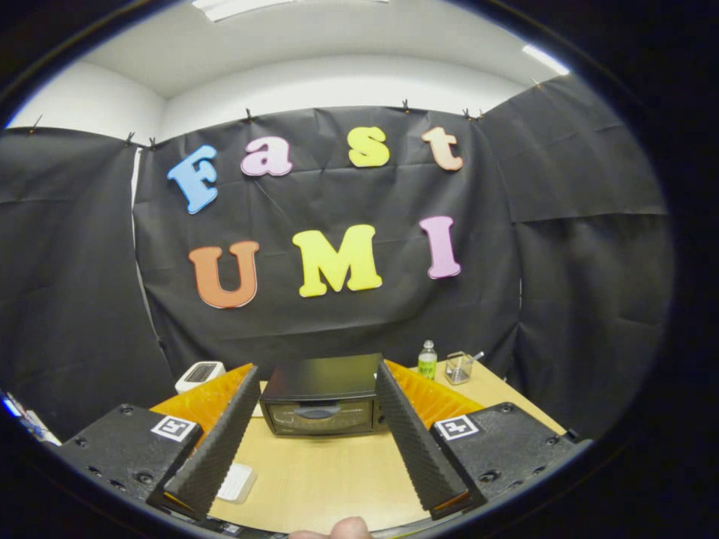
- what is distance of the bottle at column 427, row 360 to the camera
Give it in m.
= 0.715
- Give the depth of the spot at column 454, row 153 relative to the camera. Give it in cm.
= 104.9
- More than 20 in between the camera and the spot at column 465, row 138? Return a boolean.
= true
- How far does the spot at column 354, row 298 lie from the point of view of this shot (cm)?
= 98.7
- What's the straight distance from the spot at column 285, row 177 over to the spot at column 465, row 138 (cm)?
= 102.0
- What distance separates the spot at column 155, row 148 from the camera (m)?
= 0.790
